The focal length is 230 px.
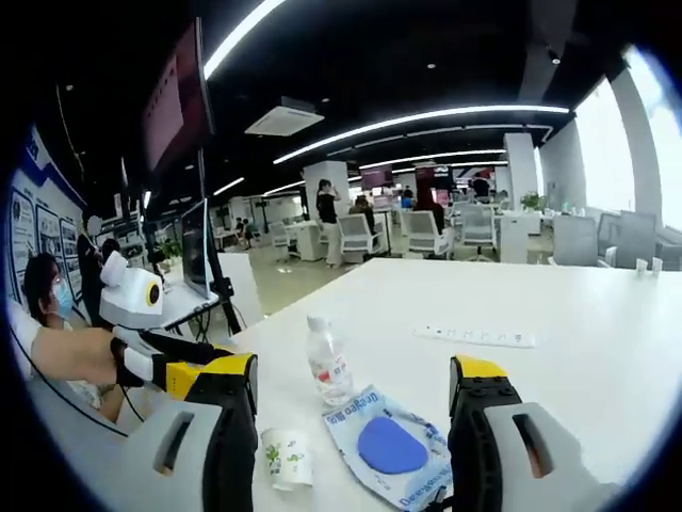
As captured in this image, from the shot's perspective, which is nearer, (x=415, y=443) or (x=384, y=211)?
(x=415, y=443)

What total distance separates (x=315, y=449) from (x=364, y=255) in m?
3.15

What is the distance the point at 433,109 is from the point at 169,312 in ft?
13.99

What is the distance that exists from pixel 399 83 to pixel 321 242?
3.07 m

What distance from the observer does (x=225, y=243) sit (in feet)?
16.14

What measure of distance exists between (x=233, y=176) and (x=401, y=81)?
430.9 cm

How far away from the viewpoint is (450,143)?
4.93 m

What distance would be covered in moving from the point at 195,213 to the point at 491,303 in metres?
0.88

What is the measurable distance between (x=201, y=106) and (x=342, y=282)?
796 mm

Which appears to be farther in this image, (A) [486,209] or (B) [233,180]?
(B) [233,180]

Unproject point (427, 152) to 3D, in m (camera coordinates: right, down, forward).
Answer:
(2.054, -2.852, 5.231)

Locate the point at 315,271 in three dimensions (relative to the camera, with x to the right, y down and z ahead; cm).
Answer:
(-57.5, 19.9, 372.9)

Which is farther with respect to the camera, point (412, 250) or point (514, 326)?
point (412, 250)

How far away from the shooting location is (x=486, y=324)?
0.47 metres

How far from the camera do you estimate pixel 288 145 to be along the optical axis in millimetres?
4398

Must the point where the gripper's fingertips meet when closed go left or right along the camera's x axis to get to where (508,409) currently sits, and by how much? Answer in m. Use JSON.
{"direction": "right", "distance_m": 0.041}

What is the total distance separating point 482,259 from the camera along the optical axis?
2726 millimetres

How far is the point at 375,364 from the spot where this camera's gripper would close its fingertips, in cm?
33.7

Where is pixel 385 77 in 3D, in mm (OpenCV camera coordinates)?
(456, -2387, 2205)

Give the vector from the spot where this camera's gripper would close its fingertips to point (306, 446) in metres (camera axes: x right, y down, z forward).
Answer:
(-0.067, 0.182, 0.080)

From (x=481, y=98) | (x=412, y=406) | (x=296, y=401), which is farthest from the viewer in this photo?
(x=481, y=98)

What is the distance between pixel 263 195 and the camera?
5214 millimetres

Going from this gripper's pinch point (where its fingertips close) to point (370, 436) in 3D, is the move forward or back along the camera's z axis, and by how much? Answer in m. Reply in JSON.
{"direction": "forward", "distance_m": 0.116}

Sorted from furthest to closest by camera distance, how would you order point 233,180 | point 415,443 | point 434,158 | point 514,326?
point 434,158 → point 233,180 → point 514,326 → point 415,443

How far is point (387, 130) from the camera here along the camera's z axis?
4.40 m

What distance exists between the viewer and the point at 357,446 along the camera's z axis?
230 millimetres

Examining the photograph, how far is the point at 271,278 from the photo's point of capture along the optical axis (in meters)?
3.63
